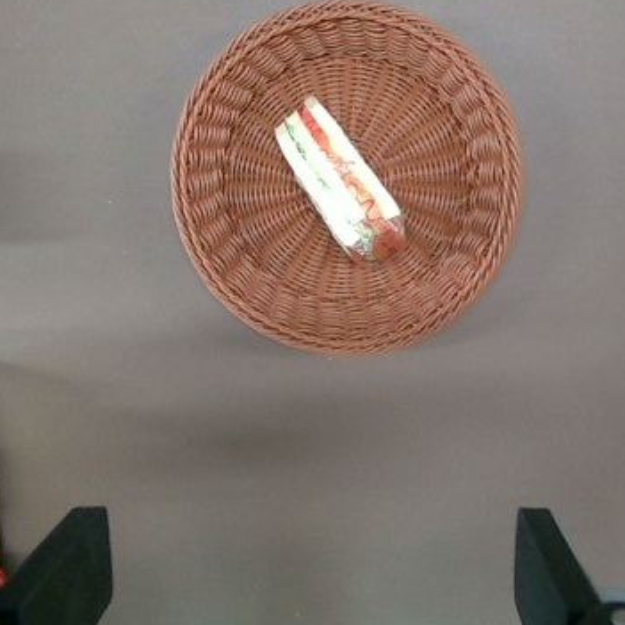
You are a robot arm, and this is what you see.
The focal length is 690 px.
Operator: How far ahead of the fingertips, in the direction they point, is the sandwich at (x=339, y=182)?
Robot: about 38.3cm
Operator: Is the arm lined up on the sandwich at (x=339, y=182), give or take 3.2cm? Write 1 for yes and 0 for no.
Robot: 0
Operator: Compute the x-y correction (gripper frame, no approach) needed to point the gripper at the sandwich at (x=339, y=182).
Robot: left by 0.9cm and up by 7.8cm
